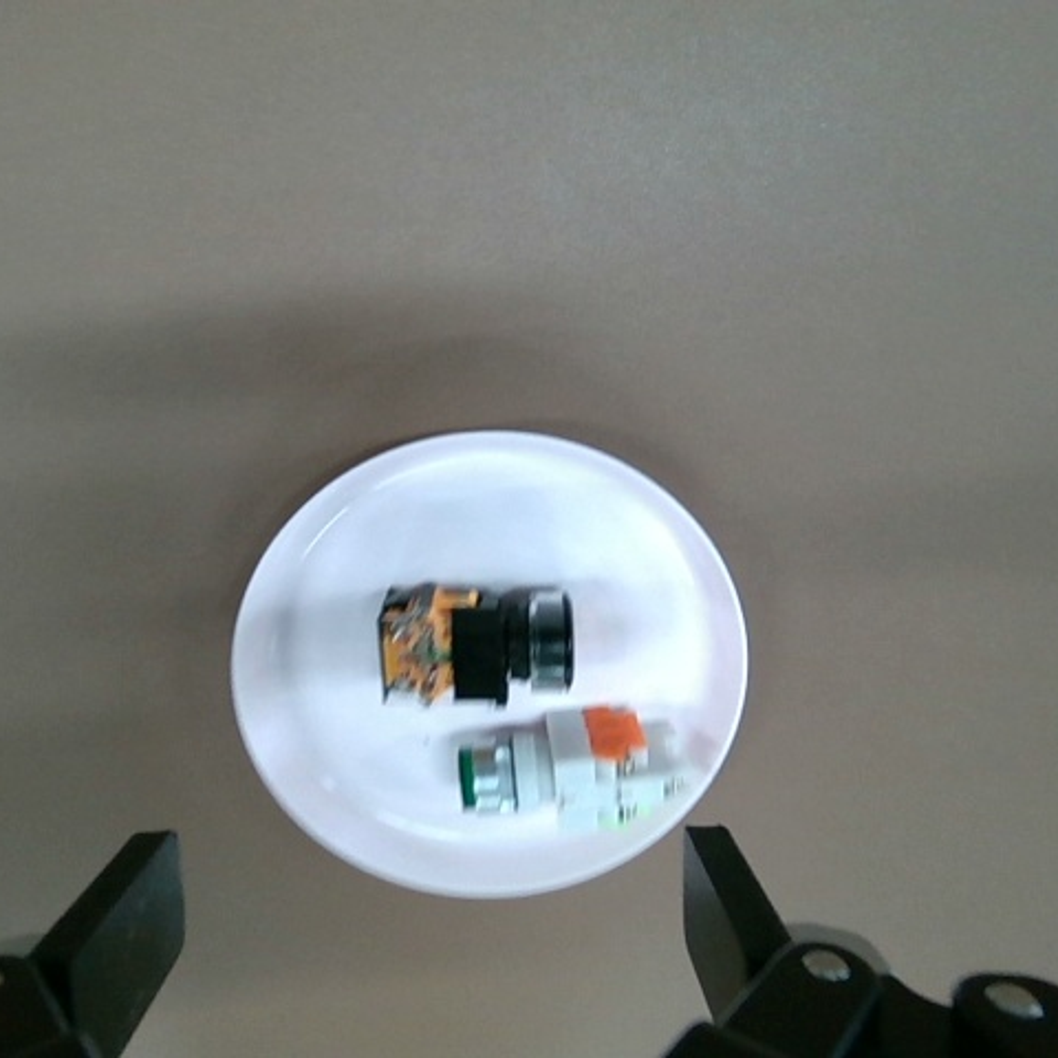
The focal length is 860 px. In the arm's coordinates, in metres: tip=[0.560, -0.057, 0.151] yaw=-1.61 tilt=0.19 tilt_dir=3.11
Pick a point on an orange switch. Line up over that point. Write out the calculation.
Orange switch: pixel (470, 642)
Going straight down, the gripper lands at: (452, 570)
Gap right in the image ≈ 0.007 m
Gap up in the image ≈ -0.017 m
Image right, in the arm's axes = (cos(yaw), sin(yaw)) = (cos(-1.61), sin(-1.61)) = (-0.039, -0.999)
Image up, in the arm's axes = (-sin(yaw), cos(yaw)) = (0.999, -0.039)
Move = gap right × image right + gap up × image up = 0.007 × (-0.039, -0.999) + (-0.017) × (0.999, -0.039) = (-0.017, -0.006) m
New position = tip + move = (0.560, -0.057) + (-0.017, -0.006) = (0.543, -0.063) m
Length of the move = √((-0.017)² + (-0.006)²) = 0.018 m
Lined up before moving (within 0.02 m)? 0.018 < 0.02, so yes
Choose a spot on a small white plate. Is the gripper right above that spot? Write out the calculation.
Small white plate: pixel (508, 510)
Going straight down, the gripper lands at: (452, 570)
Gap right in the image ≈ 0.020 m
Gap up in the image ≈ 0.023 m
Image right, in the arm's axes = (cos(yaw), sin(yaw)) = (cos(-1.61), sin(-1.61)) = (-0.039, -0.999)
Image up, in the arm's axes = (-sin(yaw), cos(yaw)) = (0.999, -0.039)
Move = gap right × image right + gap up × image up = 0.020 × (-0.039, -0.999) + 0.023 × (0.999, -0.039) = (0.022, -0.021) m
New position = tip + move = (0.560, -0.057) + (0.022, -0.021) = (0.582, -0.078) m
Length of the move = √(0.022² + (-0.021)²) = 0.030 m
Lined up (within 0.02 m)? 0.030 ≥ 0.02, so no
